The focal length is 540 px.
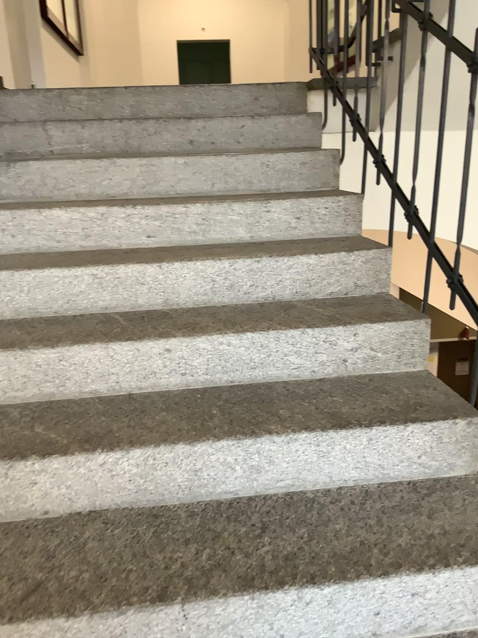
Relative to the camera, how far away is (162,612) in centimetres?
98

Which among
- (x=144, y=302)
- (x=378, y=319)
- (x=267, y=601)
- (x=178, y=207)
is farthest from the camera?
(x=178, y=207)

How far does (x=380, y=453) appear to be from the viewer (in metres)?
1.32

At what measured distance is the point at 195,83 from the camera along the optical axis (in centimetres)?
295

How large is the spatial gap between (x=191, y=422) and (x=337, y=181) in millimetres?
1379

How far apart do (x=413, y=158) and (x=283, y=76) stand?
4.46ft

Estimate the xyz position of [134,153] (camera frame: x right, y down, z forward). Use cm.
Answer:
(-46, -72, 237)

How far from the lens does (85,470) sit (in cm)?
126

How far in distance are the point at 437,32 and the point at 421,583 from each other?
1440 millimetres

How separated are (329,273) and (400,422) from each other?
2.08 feet

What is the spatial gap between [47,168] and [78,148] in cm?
22

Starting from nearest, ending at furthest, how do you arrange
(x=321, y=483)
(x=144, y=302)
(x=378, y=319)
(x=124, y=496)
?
1. (x=124, y=496)
2. (x=321, y=483)
3. (x=378, y=319)
4. (x=144, y=302)

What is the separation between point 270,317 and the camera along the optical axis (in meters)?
1.65

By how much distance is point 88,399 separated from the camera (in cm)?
144

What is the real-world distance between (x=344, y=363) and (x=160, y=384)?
525mm

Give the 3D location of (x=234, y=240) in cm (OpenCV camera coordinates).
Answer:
(-2, -29, 197)

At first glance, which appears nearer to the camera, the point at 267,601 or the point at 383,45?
the point at 267,601

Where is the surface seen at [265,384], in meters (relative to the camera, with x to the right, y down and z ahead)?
(0.08, 0.19, 1.56)

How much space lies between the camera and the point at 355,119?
2.02 meters

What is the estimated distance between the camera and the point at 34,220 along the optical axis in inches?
77.7

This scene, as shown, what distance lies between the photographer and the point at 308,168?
7.47ft

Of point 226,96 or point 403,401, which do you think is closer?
point 403,401
